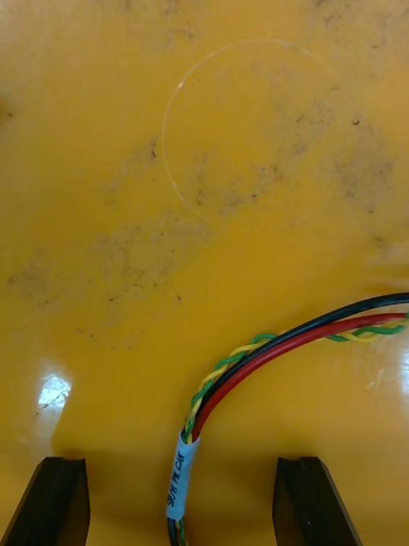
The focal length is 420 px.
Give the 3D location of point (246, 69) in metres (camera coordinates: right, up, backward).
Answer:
(0.007, 0.033, -0.068)

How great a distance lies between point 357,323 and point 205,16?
6.1 centimetres

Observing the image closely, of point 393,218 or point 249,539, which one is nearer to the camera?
point 393,218

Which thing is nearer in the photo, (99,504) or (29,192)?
(29,192)

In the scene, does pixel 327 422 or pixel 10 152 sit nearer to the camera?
pixel 10 152

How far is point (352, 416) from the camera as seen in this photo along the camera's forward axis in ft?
0.313

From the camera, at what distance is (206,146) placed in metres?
0.073

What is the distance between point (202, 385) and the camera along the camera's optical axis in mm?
91

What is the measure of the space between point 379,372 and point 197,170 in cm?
5.7

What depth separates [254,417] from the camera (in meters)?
0.096

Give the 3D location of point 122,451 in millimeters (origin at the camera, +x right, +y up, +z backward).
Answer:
(-20, -43, -101)

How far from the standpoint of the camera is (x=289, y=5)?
0.210 feet

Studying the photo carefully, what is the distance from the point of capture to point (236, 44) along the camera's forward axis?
0.066 meters

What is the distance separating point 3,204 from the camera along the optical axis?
0.077 meters

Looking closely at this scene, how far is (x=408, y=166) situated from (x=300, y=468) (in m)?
0.068

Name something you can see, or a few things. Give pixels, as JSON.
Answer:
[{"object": "limp red-and-yellow cable", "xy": [289, 340]}]

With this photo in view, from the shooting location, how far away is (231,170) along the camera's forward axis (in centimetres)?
7.4
